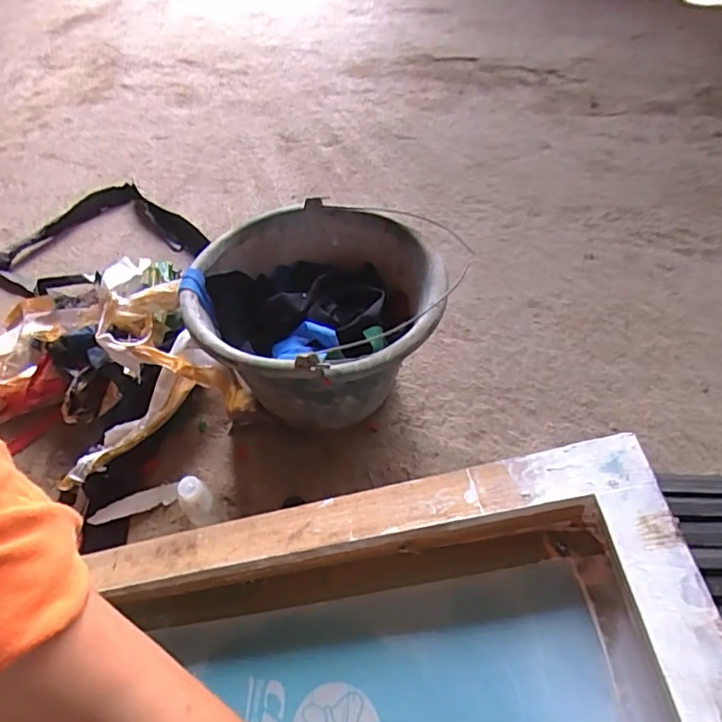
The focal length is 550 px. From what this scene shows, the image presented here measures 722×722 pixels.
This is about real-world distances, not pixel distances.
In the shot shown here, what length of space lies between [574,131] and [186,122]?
0.74 meters

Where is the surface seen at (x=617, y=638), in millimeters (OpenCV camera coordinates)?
(149, 163, 337)

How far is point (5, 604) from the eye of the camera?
0.480ft

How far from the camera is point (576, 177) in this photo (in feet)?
2.98

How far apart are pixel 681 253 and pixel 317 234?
1.700 ft

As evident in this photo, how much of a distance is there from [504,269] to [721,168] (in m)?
0.45

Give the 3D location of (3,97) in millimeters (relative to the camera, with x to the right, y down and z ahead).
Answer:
(-831, -613, 1219)

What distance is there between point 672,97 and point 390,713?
119.4 cm

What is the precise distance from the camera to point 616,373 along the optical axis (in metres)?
0.66

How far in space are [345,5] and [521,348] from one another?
3.846 feet

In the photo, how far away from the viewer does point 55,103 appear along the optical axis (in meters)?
1.15

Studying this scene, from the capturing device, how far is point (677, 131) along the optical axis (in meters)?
1.00

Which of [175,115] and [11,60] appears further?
[11,60]

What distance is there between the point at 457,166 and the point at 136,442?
68.8cm

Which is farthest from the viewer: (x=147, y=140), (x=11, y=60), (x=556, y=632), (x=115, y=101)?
(x=11, y=60)

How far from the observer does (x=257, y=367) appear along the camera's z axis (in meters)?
0.47

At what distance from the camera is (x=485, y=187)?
2.958ft

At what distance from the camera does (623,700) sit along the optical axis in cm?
32.0

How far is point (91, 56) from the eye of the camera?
1321 millimetres

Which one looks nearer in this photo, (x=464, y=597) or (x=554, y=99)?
(x=464, y=597)

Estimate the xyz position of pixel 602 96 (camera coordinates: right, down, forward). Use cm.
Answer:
(47.8, -52.9, 114.8)

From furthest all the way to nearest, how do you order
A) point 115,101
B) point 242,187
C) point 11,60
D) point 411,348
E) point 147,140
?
point 11,60
point 115,101
point 147,140
point 242,187
point 411,348

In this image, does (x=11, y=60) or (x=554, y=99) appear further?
(x=11, y=60)
